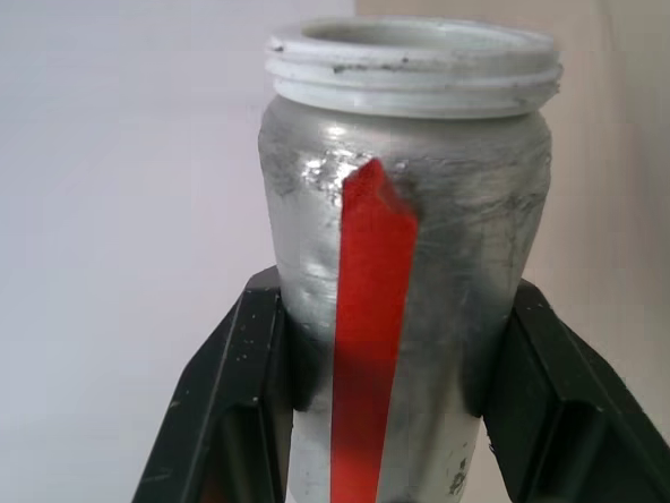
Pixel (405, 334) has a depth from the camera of 0.062 metres.
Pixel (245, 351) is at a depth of 0.065 metres.
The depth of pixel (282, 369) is 0.070 metres.
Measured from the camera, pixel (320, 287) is 0.063 metres away.
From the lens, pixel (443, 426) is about 0.075 metres away.
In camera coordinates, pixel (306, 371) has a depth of 0.075 metres.
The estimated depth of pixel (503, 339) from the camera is 0.073 metres.
